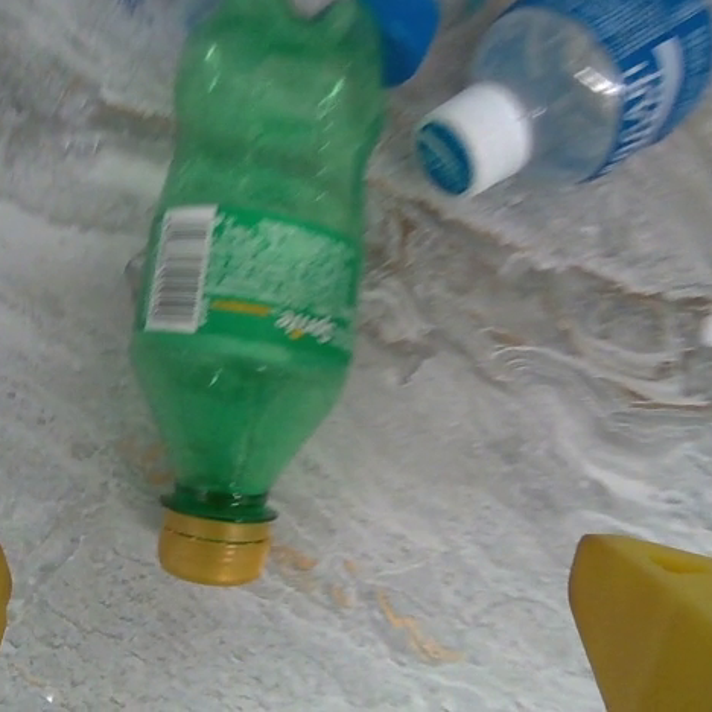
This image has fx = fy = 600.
(1) Panning a tight window horizontally from the blue-capped bottle at pixel (591, 69) toward the green bottle at pixel (245, 317): is that a pan to the right or left?
Solution: Left.
(2) Suppose the picture is spun 180°: on which side of the green bottle at pixel (245, 317) does the blue-capped bottle at pixel (591, 69) land, left or right?
Solution: Left.
